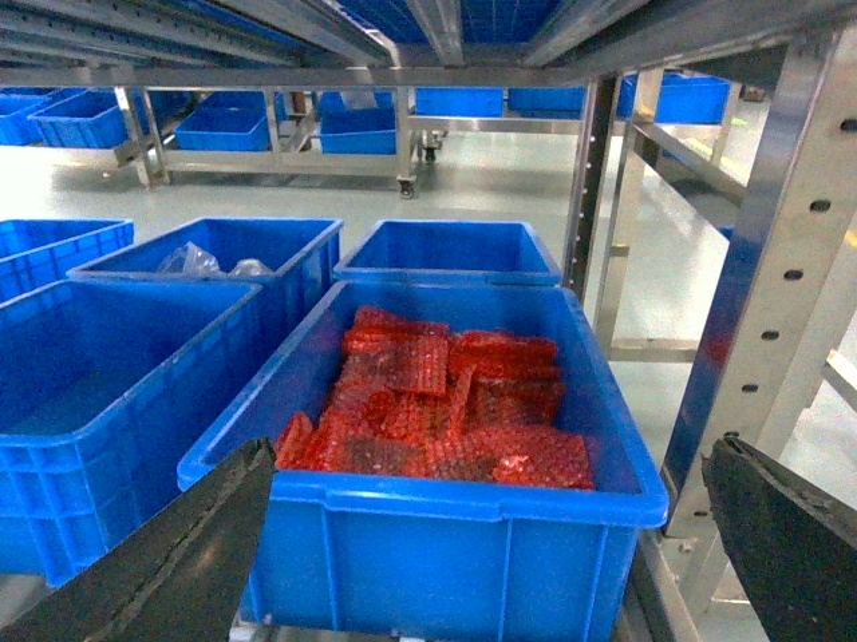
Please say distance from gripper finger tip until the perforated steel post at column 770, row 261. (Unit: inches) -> About 13.8 inches.
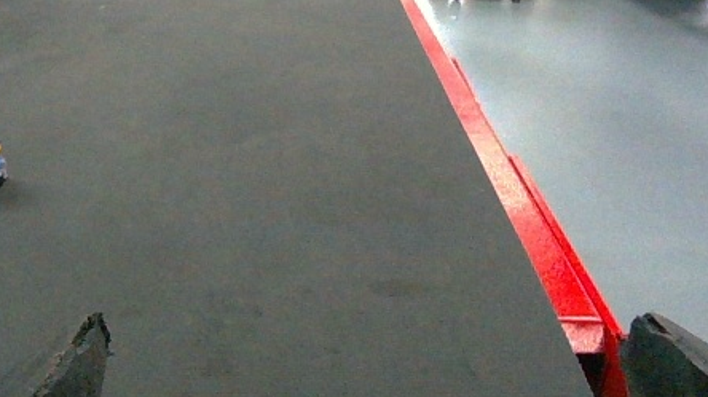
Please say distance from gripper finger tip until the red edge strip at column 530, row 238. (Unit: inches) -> About 16.9 inches.
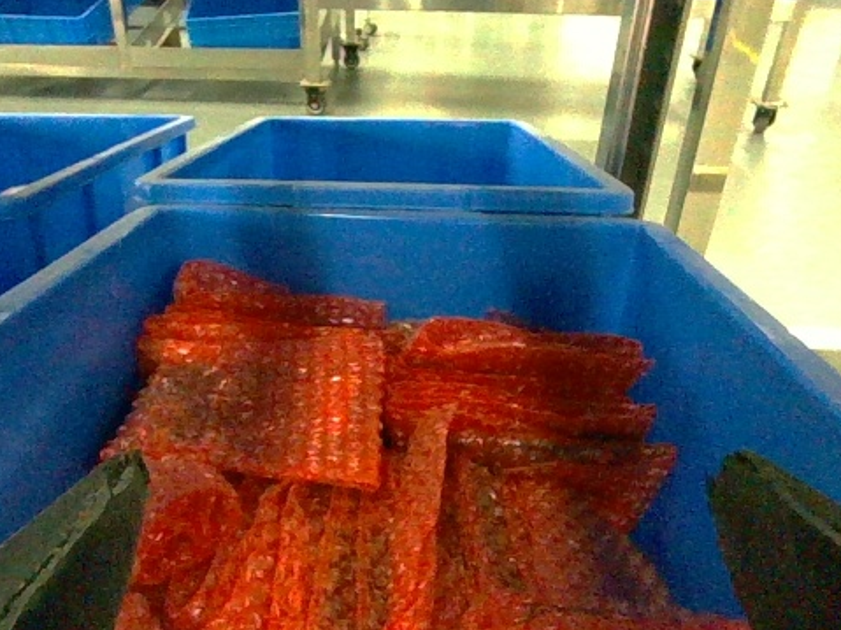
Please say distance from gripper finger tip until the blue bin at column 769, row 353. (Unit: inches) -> About 9.7 inches.
